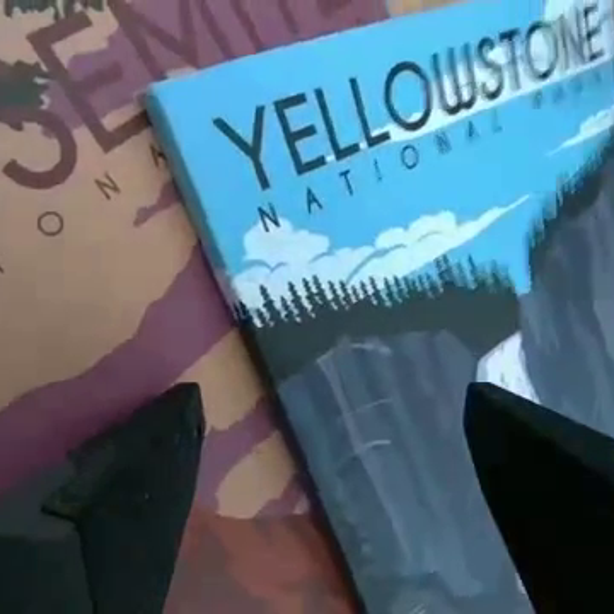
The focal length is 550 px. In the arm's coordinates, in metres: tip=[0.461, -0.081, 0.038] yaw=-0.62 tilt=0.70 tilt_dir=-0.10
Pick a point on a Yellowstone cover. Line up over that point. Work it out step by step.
Yellowstone cover: pixel (437, 256)
Going straight down, the gripper lands at: (309, 401)
Error right in the image ≈ 0.036 m
Error up in the image ≈ 0.032 m
Image right, in the arm's axes = (cos(yaw), sin(yaw)) = (cos(-0.62), sin(-0.62)) = (0.814, -0.581)
Image up, in the arm's axes = (-sin(yaw), cos(yaw)) = (0.581, 0.814)
Move = error right * image right + error up * image up = 0.036 * (0.814, -0.581) + 0.032 * (0.581, 0.814) = (0.048, 0.005) m
New position = tip + move = (0.461, -0.081) + (0.048, 0.005) = (0.509, -0.076) m
Distance to move = sqrt(0.048^2 + 0.005^2) = 0.048 m
Lined up to begin with (within 0.02 m)? 0.048 >= 0.02, so no
